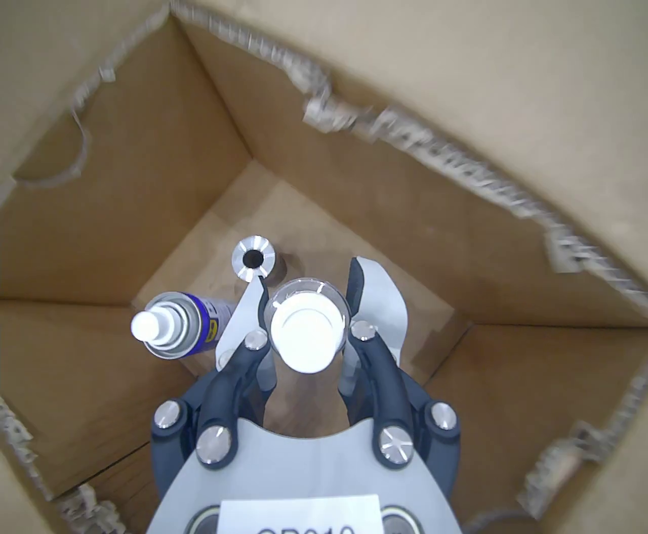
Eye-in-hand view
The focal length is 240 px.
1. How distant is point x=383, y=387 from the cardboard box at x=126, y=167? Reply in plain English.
Best guess: 8.7 in.
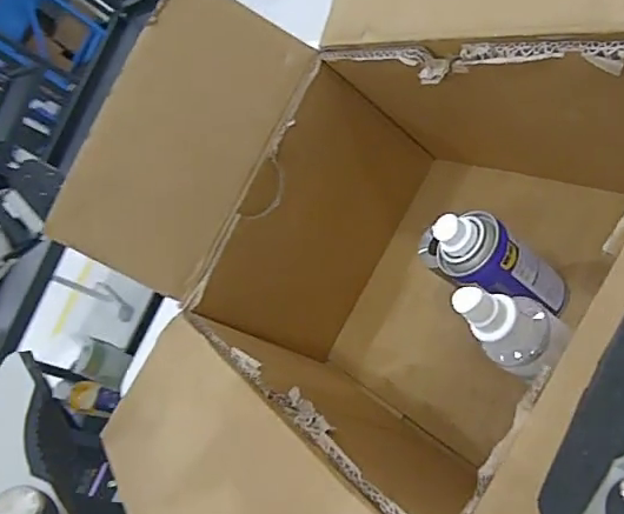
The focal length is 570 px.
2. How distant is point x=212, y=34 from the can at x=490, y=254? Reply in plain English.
Best guess: 10.7 in.
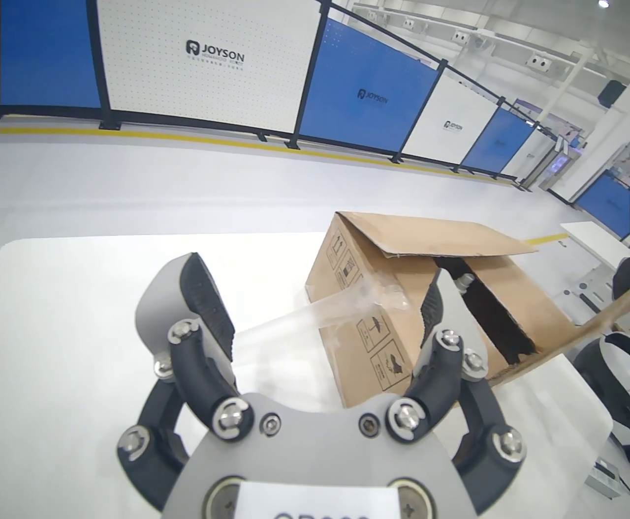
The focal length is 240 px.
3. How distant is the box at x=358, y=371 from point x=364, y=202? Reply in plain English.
Best guess: 76.9 in.
